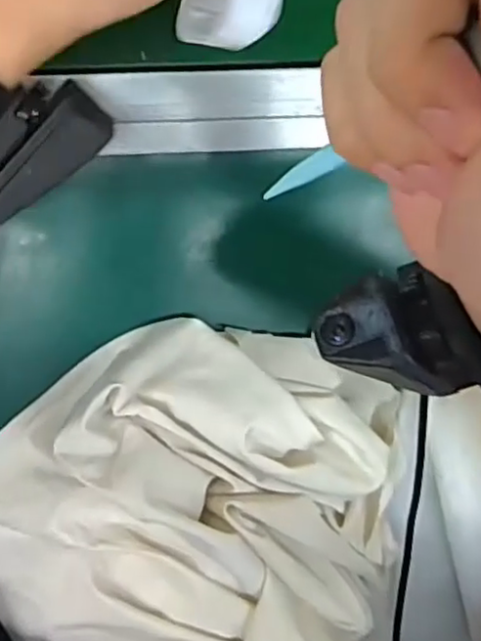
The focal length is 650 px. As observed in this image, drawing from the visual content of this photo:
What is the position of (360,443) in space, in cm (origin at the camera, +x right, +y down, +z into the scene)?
(5.2, 5.3, 32.3)

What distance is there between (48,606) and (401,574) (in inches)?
6.90

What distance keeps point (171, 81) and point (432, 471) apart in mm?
236

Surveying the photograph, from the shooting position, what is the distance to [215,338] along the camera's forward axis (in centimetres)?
31.9

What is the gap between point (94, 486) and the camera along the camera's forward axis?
290mm

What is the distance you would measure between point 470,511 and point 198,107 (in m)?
0.243

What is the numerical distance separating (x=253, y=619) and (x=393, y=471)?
97 mm

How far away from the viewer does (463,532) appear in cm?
36.4

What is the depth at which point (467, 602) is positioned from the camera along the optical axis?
37.6 centimetres

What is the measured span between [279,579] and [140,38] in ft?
0.867

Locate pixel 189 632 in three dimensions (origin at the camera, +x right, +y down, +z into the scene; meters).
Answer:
(-0.028, 0.141, 0.324)

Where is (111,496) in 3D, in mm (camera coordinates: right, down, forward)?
(-59, 75, 292)

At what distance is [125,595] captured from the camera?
0.317 metres

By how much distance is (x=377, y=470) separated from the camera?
329 millimetres

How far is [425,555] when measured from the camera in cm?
37.7

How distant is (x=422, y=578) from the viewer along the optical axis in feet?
1.255

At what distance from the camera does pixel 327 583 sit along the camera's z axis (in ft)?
1.112

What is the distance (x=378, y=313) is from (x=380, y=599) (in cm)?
20.9
